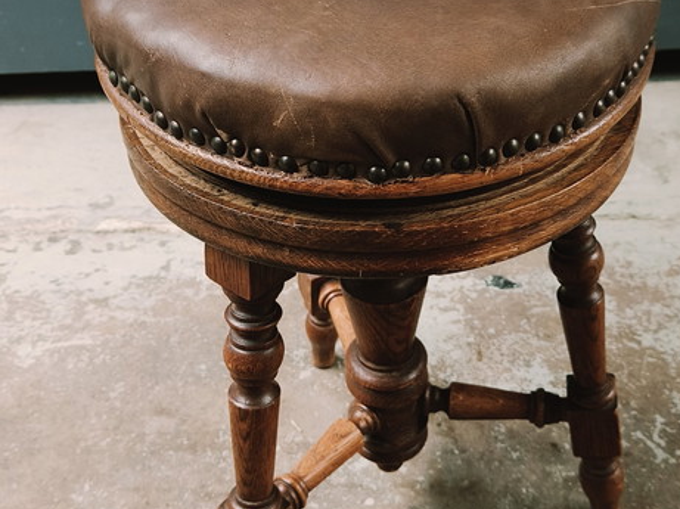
**In this image, is the surface at (238, 61) over 1000mm away from the camera?**
no

**What distance separates the wooden seat rim @ (387, 224) from the camera? (in mm)**
It's roughly 853mm from the lens.

**What's the distance from my viewpoint to the round leather cushion @ (375, 14)? (in mm)**
Depth: 849mm.

**What's the z-distance of the surface at (239, 123) from the camera? (in mm)**
About 832mm from the camera.

